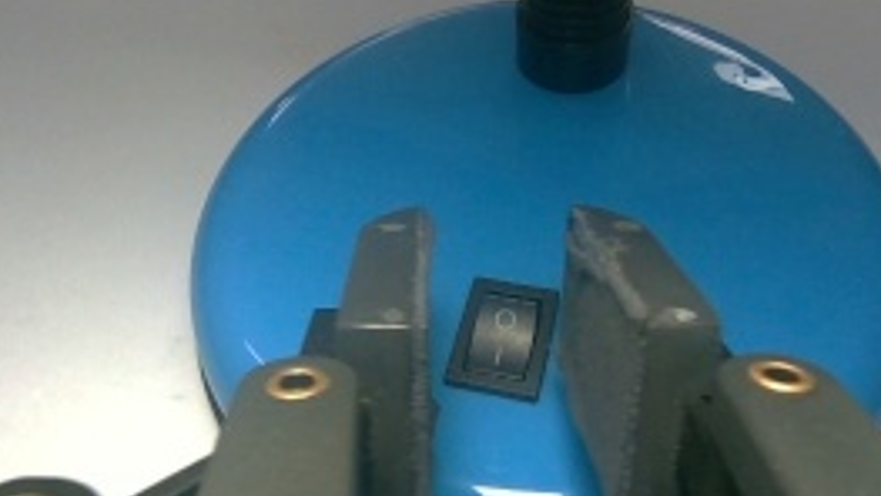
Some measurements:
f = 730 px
<question>In the real world, how wide is the black switch at [507, 320] (m)?</question>
<answer>about 0.014 metres</answer>
<question>What's the distance to the black switch at [507, 320] from the camera position (m)?</question>
<answer>about 0.117 metres</answer>
